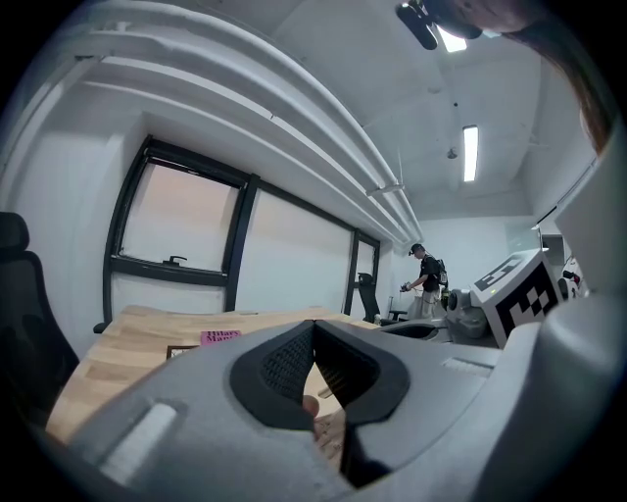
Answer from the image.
Question: The spot at (382, 297) — depth (cm)? Answer in a sentence.
Answer: Measured from the camera, the spot at (382, 297) is 265 centimetres away.

Question: Determine whether the spot at (190, 247) is positioned farther from the camera than the spot at (299, 210). (yes/no)
Answer: No

Question: From this vantage point, how far off is the spot at (428, 132) (cm)? Answer in a sentence.
Answer: The spot at (428, 132) has a depth from the camera of 161 centimetres.

Question: What's the 3D distance the spot at (351, 141) to the spot at (190, 247) (cm)? Answer in a sentence.
Answer: The straight-line distance between the spot at (351, 141) and the spot at (190, 247) is 147 centimetres.

Question: How much farther into the scene does the spot at (351, 141) lie than the spot at (181, 219) (cm)? Answer in a sentence.
Answer: With the spot at (181, 219) set to zero depth, the spot at (351, 141) sits at 15 centimetres.

Question: How far into the scene is the spot at (309, 315), counting from the camera (cm)? Answer in a sentence.
Answer: In camera coordinates, the spot at (309, 315) has a depth of 101 centimetres.

